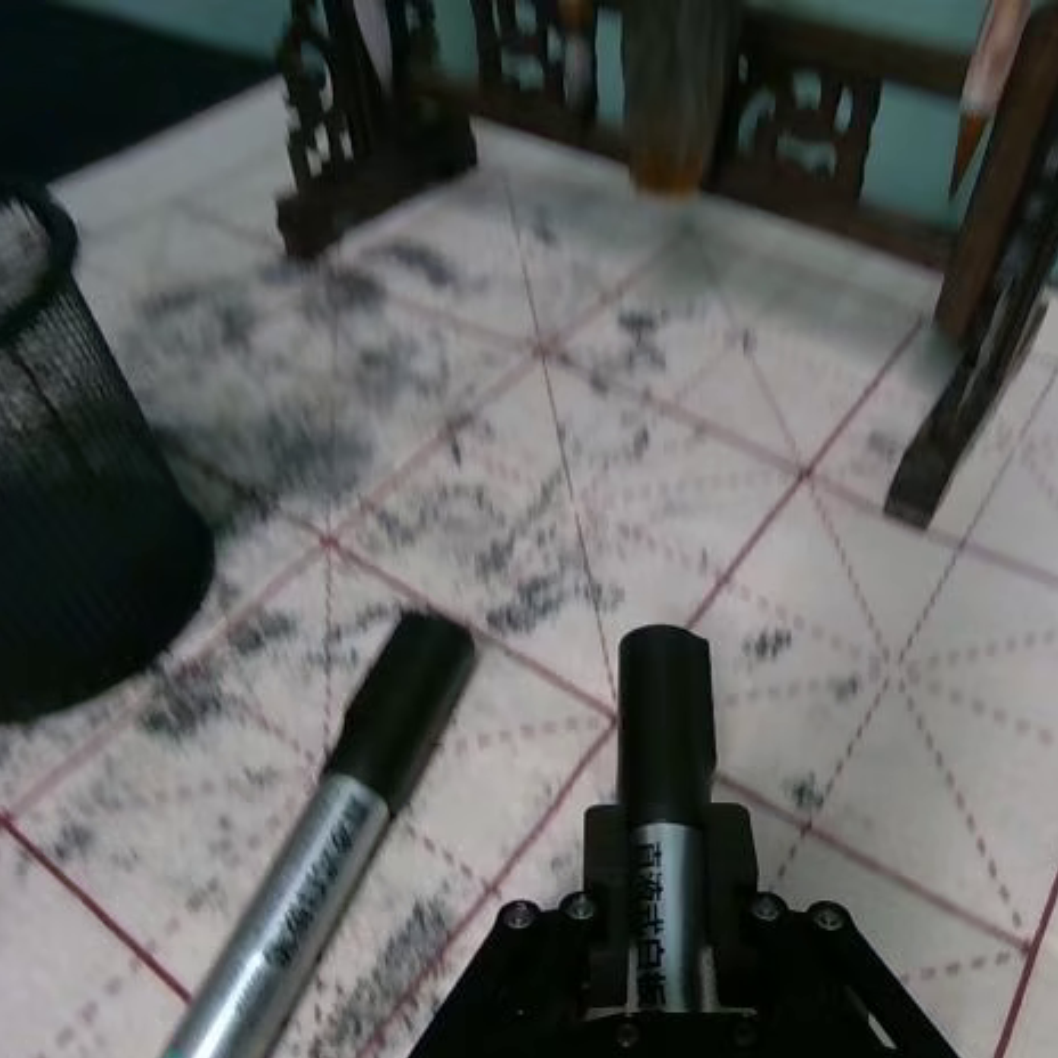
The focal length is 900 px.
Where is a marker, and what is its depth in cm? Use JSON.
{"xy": [397, 712], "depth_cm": 20.1}
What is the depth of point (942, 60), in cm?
21.9
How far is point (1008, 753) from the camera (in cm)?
21.0
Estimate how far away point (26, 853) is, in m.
0.20
